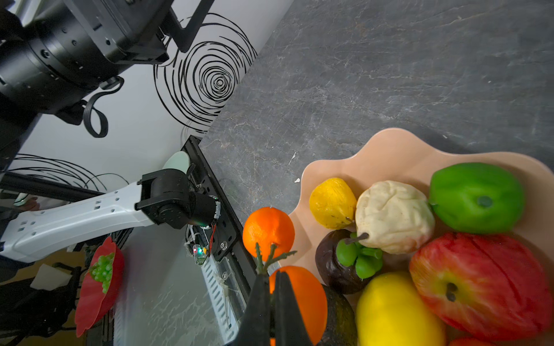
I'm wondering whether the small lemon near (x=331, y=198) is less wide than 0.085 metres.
Yes
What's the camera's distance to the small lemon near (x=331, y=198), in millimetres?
The camera is 210 millimetres from the small lemon near (x=331, y=198).
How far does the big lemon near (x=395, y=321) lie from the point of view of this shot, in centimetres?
About 15.2 centimetres.
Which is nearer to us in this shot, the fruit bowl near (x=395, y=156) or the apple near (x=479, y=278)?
The apple is closer.
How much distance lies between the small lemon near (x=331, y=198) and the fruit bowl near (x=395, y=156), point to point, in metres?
roughly 0.081 metres
